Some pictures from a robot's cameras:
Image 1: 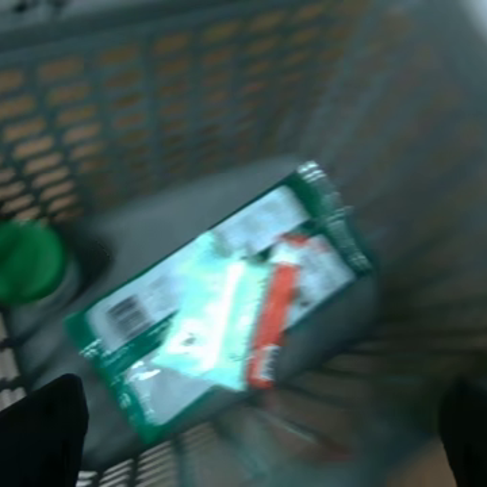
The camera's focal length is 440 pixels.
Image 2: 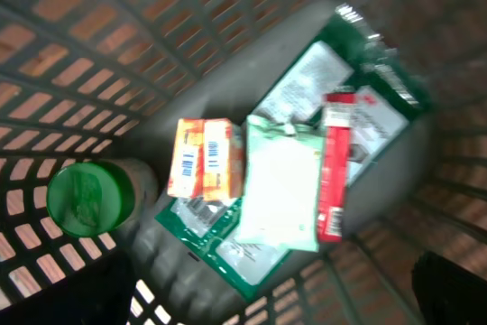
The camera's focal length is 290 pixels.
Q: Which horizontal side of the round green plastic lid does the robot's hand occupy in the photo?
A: right
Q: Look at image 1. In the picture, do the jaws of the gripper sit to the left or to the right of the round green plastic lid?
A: right
